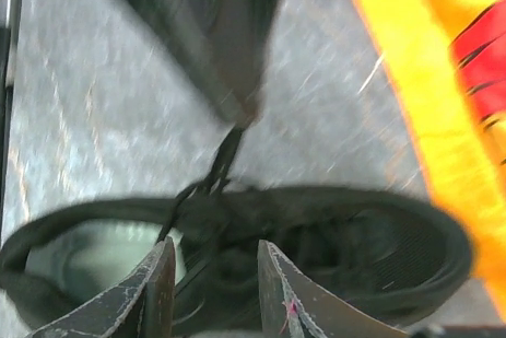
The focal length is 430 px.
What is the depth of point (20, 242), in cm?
19.3
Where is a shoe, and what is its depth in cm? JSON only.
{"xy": [383, 249], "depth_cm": 23.5}
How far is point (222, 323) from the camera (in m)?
0.21
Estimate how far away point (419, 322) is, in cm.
29.0
